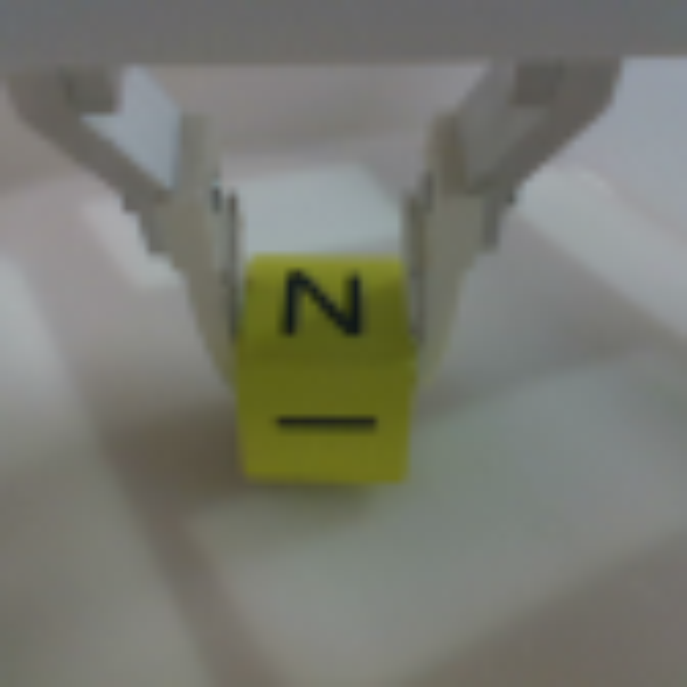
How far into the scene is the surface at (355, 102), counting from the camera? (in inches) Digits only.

12.6

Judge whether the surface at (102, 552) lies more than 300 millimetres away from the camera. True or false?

false

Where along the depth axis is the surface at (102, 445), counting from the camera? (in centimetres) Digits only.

18.0

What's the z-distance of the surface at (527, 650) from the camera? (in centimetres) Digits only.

14.8

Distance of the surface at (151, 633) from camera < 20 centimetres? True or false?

true

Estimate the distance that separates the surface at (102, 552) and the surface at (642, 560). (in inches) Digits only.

4.0

